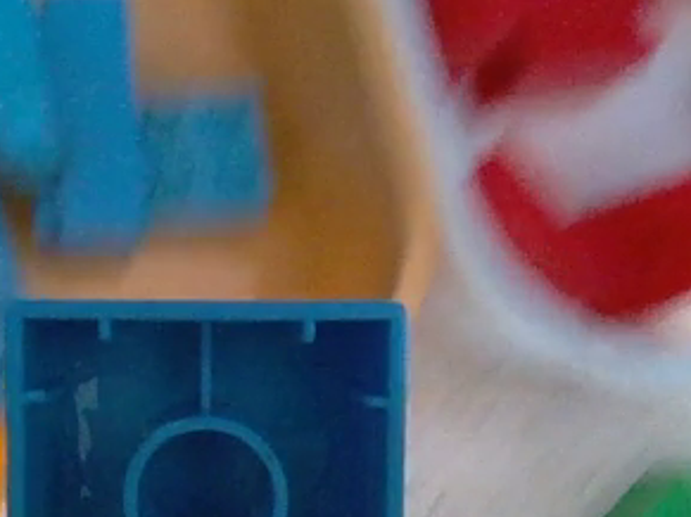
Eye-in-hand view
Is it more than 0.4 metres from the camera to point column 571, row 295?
no
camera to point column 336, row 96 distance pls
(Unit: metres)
Around 0.212 metres.
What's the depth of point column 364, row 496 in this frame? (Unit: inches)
Point column 364, row 496 sits about 3.1 inches away.
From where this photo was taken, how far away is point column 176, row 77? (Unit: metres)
That's 0.246 metres.
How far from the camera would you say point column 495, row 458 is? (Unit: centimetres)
Its depth is about 25.5 centimetres.
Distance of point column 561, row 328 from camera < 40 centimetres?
yes
